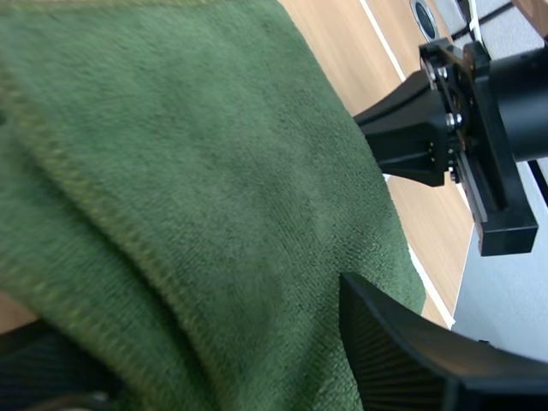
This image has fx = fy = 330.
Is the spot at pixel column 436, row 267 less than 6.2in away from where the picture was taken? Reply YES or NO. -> NO
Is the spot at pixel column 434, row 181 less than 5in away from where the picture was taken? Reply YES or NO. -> NO
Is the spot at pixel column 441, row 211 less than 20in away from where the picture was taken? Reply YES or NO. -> YES
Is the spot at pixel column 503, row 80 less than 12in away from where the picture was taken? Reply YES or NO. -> YES
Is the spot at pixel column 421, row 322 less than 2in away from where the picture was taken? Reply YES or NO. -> NO
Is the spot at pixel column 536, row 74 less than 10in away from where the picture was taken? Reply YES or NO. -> YES
